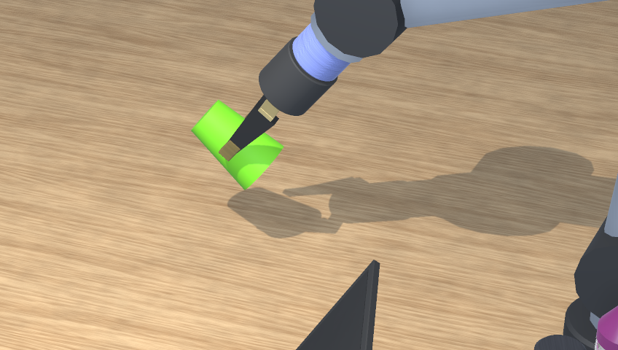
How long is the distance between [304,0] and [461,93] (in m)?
0.40

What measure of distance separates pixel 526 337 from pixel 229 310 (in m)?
0.34

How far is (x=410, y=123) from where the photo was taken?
2300mm

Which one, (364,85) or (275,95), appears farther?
(364,85)

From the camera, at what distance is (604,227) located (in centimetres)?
178.3

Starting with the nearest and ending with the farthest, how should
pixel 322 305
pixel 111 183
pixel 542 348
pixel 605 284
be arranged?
pixel 542 348 → pixel 605 284 → pixel 322 305 → pixel 111 183

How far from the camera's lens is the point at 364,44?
1.76 m

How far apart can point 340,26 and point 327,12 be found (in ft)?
0.07

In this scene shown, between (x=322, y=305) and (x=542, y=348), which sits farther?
(x=322, y=305)

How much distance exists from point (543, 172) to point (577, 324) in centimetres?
40.8

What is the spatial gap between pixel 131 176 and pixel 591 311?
0.68 m

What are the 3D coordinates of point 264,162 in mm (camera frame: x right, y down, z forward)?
(-54, -14, 1927)

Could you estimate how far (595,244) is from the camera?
5.754 ft

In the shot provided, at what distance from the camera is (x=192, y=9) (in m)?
2.62

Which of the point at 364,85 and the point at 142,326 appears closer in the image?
the point at 142,326

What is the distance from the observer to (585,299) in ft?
5.81

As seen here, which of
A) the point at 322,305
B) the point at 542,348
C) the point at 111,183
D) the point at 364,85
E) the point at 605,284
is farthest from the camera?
the point at 364,85

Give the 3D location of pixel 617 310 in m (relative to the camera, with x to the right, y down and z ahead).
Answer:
(0.324, 0.142, 1.693)

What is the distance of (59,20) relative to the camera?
8.446ft

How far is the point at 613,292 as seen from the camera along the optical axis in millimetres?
1752

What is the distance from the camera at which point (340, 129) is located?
89.77 inches

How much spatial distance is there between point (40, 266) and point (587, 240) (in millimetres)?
683

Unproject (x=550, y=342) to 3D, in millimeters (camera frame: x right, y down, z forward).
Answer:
(242, 168, 1618)
